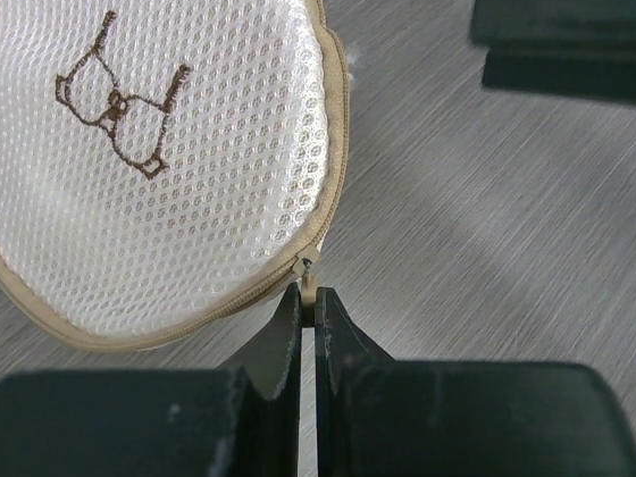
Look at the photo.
Tell me the distance from the viewpoint to the dark block at [576, 22].

The dark block at [576, 22] appears at a camera distance of 8.2 centimetres.

Is it pixel [555, 122] or pixel [98, 342] that's closer to the camera?

Depth-wise, of pixel [555, 122] and pixel [98, 342], the nearer is pixel [98, 342].

Which one is farther, camera-wise: pixel [476, 223] or pixel [180, 243]?

Comparing pixel [476, 223] with pixel [180, 243], the object at greater depth is pixel [476, 223].

Looking at this photo, what's the depth of pixel [270, 192]?

The z-distance from the camera to pixel [270, 192] is 12.6 centimetres.

Estimate the true distance between pixel [403, 293] and the dark block at [576, 22].

The distance of pixel [403, 293] from the dark block at [576, 22] is about 22.0 centimetres.

Could you estimate how far pixel [403, 293] is from the camera?

From the look of it, pixel [403, 293] is 28.8 centimetres from the camera.

